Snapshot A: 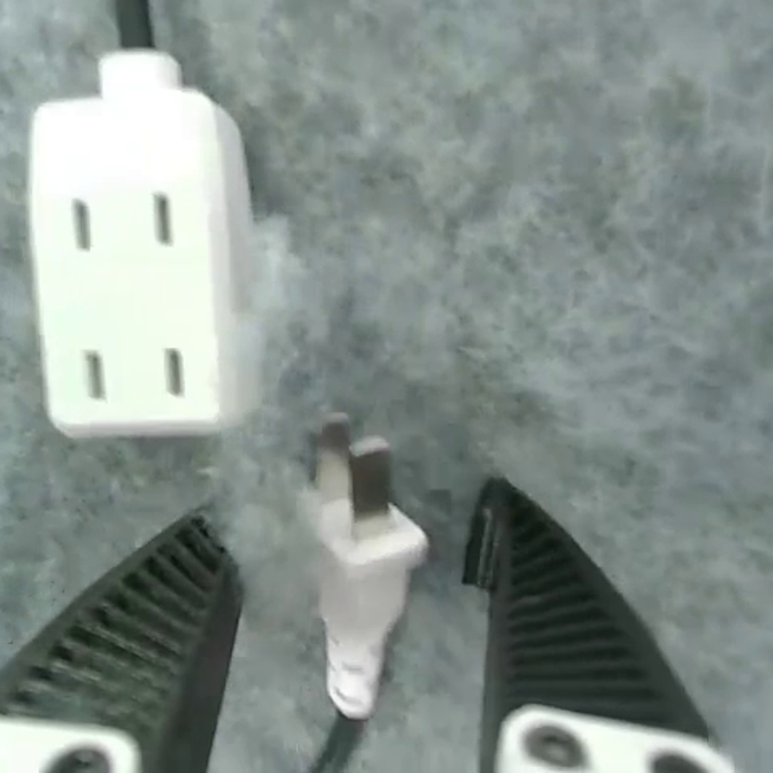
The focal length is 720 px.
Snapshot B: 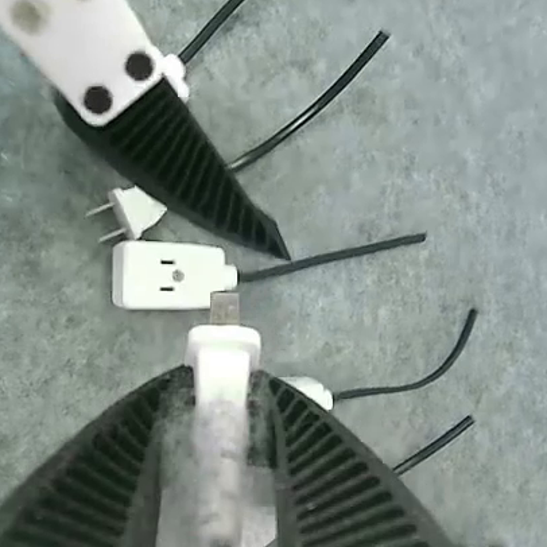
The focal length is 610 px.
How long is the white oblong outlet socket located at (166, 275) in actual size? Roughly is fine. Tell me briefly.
Best guess, 2 inches.

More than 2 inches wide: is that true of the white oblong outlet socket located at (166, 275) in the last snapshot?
no

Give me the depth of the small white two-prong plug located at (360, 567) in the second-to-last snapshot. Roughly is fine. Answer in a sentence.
The small white two-prong plug located at (360, 567) in the second-to-last snapshot sits about 4 inches away.

